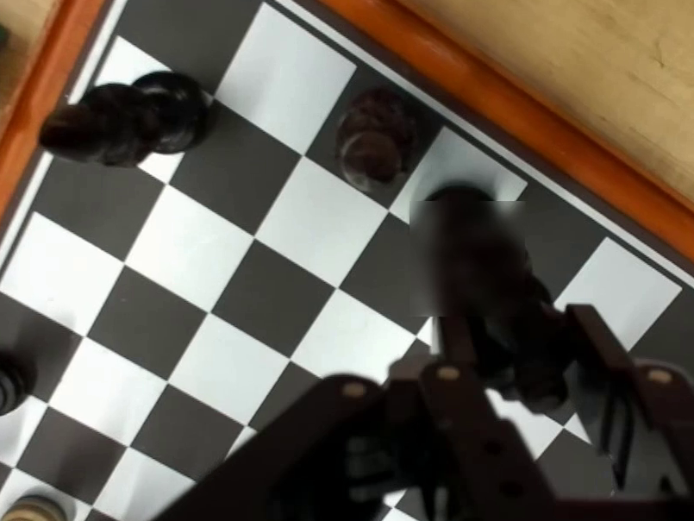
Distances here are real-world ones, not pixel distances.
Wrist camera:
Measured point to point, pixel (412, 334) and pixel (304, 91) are 4.2 inches apart.
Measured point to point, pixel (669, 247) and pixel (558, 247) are 1.8 inches apart.
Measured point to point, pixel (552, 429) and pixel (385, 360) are 3.2 inches apart.
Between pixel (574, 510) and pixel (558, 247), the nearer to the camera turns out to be pixel (574, 510).
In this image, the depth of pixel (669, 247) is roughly 9.7 inches.
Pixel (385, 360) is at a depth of 10.7 inches.
